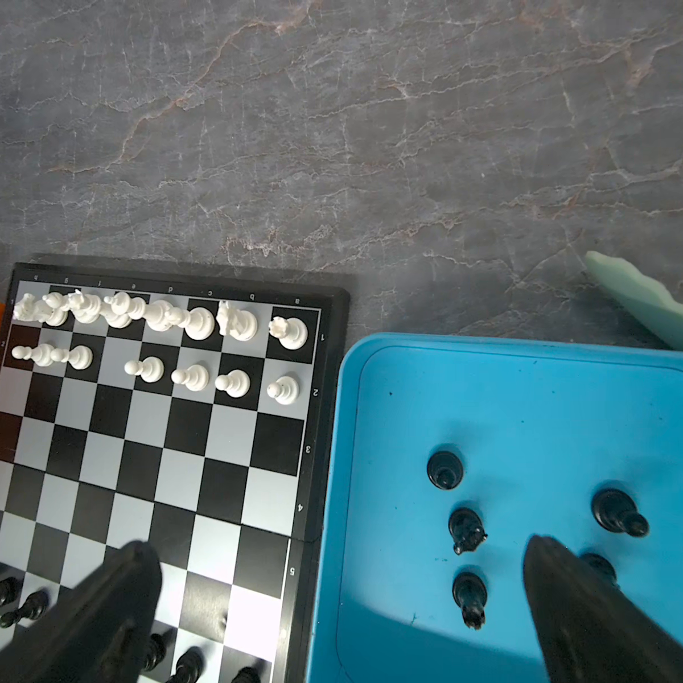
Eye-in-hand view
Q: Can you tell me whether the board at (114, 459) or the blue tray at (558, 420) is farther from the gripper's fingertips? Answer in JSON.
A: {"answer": "board"}
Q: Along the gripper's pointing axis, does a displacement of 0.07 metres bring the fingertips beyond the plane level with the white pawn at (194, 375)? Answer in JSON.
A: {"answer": false}
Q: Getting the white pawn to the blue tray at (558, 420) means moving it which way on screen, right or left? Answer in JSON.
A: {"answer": "right"}
